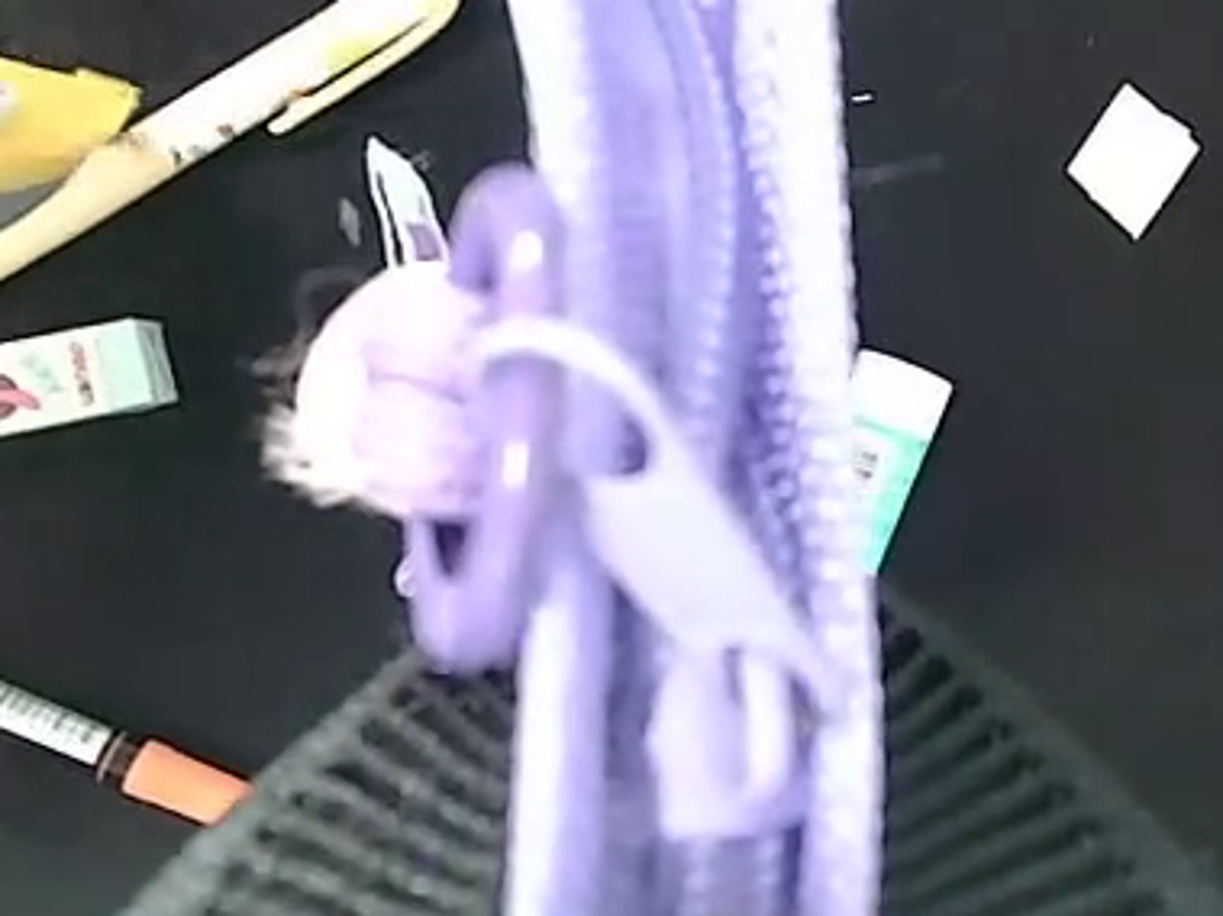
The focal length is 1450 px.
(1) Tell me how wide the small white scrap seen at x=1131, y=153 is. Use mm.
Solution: approximately 22 millimeters
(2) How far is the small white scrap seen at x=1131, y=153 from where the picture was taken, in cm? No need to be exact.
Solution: approximately 31 centimeters
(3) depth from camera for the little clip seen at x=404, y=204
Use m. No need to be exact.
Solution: approximately 0.29 meters
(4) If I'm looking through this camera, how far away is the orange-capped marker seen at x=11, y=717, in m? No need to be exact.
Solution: approximately 0.28 meters
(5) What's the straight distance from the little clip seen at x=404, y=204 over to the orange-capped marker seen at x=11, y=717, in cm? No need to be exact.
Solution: approximately 12 centimeters
